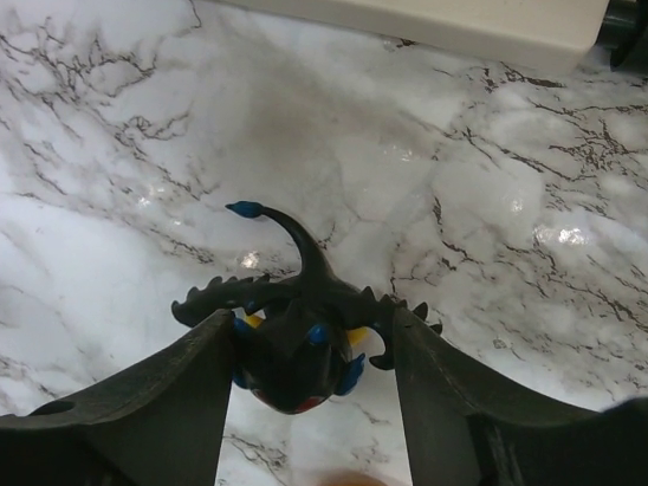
> depth of the black winged toy near (x=293, y=370)
(Unit: centimetres) Answer in JSON.
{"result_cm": 13.8}
> Compute the depth of the table near (x=92, y=151) in camera coordinates. (Unit: centimetres) Answer in JSON.
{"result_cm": 20.6}
> how far away is the point at (x=136, y=400) from the camera in this shot
(Unit: centimetres) Answer in JSON.
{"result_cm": 7.8}
> Distance from the black winged toy near (x=293, y=370) to the point at (x=500, y=128) in centimetres? Answer in JSON.
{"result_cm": 11.5}
